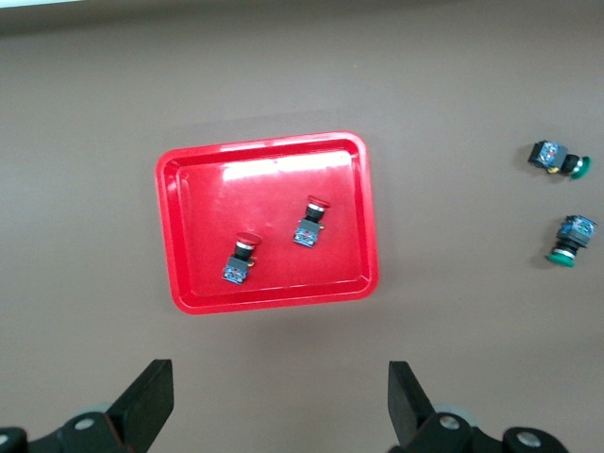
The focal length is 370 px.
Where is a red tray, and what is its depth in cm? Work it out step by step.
Pixel: (219, 191)
Edge pixels: (163, 234), (372, 212)
Size in pixels = sqrt((372 - 163)^2 + (234 - 212)^2) = 210 px
True size: about 33.2 cm
Distance from the camera = focal length * true size / size in pixels = 370 * 33.2 / 210 = 58.5 cm
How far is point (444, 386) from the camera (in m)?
0.612
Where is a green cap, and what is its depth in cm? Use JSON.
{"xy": [583, 170], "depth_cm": 56.5}
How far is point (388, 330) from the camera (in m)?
0.609
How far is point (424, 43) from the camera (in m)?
0.573
